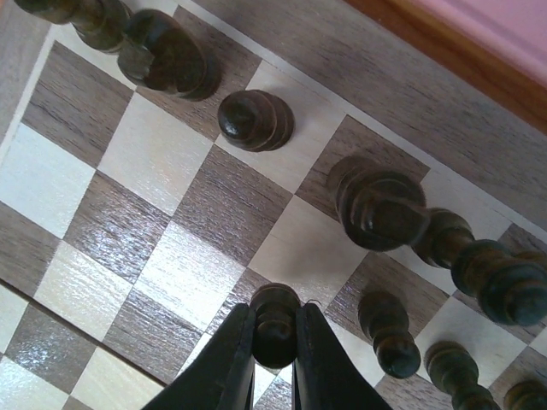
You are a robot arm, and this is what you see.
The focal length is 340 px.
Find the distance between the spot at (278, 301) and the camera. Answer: approx. 9.0 cm
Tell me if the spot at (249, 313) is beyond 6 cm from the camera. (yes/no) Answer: yes
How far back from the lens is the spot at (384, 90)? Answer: approx. 9.9 cm
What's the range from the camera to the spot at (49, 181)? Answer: approx. 11.6 cm
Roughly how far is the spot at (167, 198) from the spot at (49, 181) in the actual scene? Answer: approx. 4.3 cm
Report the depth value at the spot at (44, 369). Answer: approx. 13.1 cm
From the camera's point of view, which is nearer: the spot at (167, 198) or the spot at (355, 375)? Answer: the spot at (355, 375)
